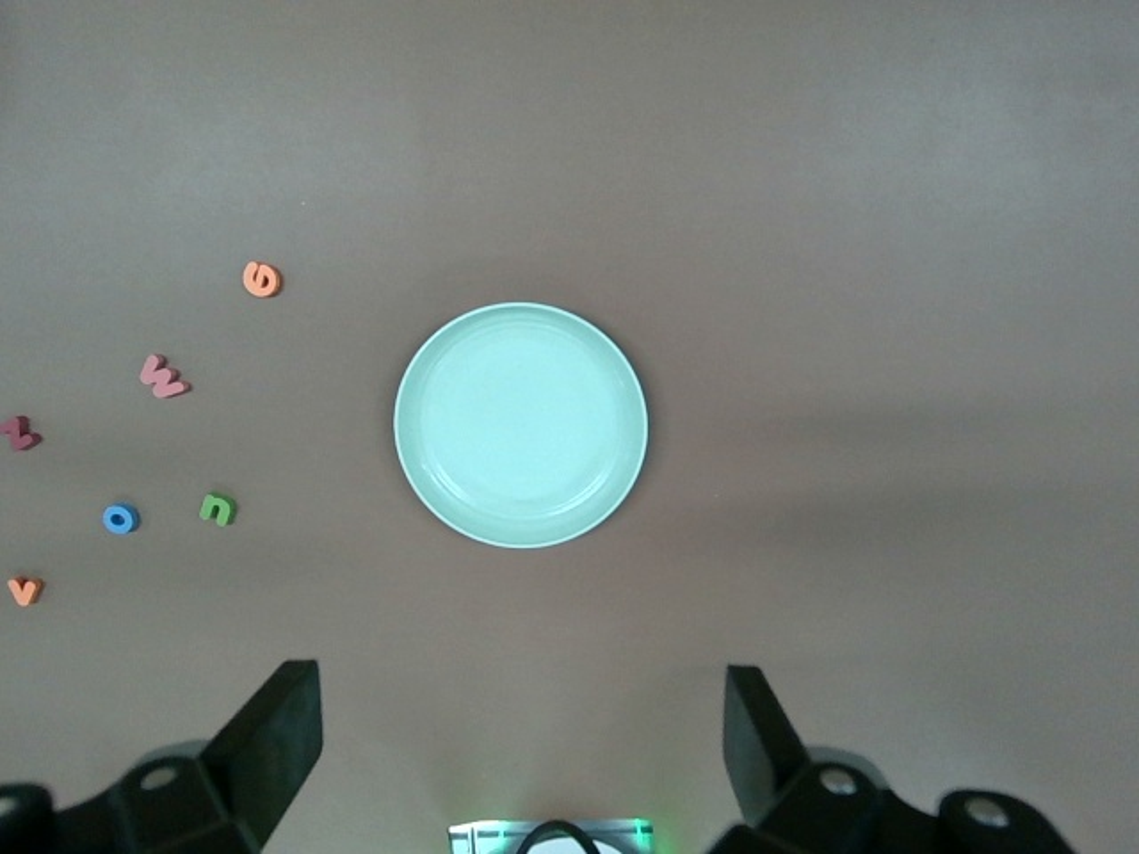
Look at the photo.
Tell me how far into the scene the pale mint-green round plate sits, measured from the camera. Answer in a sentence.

That's 55.7 cm.

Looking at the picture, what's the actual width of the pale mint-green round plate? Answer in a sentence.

I'd say 19.7 cm.

